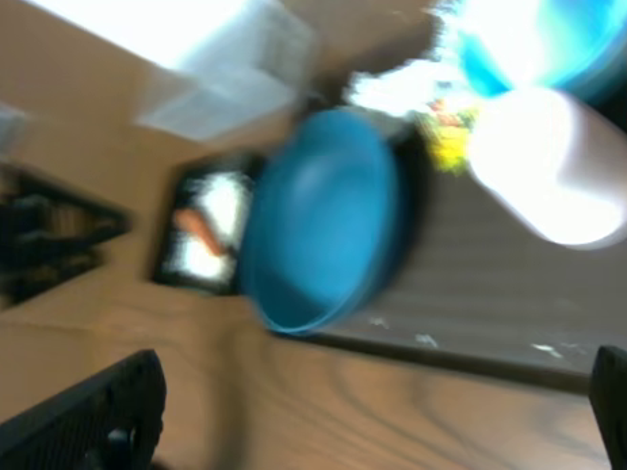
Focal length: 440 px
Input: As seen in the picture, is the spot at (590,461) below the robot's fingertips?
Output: yes
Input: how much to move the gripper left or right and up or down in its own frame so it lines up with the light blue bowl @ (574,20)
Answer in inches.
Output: right 4.5 inches, up 2.9 inches
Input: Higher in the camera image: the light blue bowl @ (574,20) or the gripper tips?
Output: the light blue bowl @ (574,20)
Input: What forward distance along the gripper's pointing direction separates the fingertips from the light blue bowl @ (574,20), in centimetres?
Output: 19.8 centimetres
